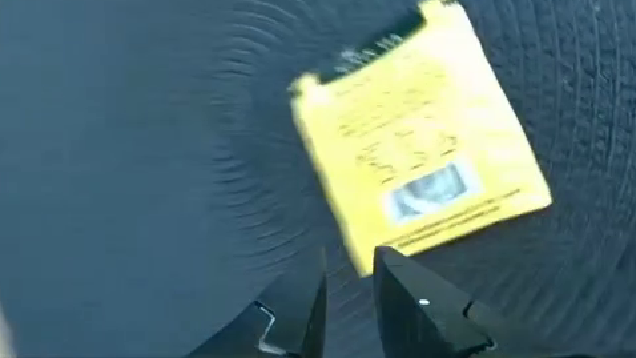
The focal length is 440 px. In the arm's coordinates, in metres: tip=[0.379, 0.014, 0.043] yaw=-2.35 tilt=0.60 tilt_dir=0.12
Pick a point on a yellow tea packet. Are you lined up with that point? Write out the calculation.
Yellow tea packet: pixel (423, 185)
Where the gripper would land if lowered straight down: (410, 251)
Offset right in the image ≈ 0.005 m
Offset up in the image ≈ 0.022 m
Image right, in the arm's axes = (cos(yaw), sin(yaw)) = (cos(-2.35), sin(-2.35)) = (-0.703, -0.711)
Image up, in the arm's axes = (-sin(yaw), cos(yaw)) = (0.711, -0.703)
Move = offset right · image right + offset up · image up = 0.005 · (-0.703, -0.711) + 0.022 · (0.711, -0.703) = (0.012, -0.019) m
Goal = tip + move = (0.379, 0.014) + (0.012, -0.019) = (0.391, -0.005) m
Distance to move = √(0.012² + (-0.019)²) = 0.022 m
Lined up (within 0.02 m)? 0.022 ≥ 0.02, so no
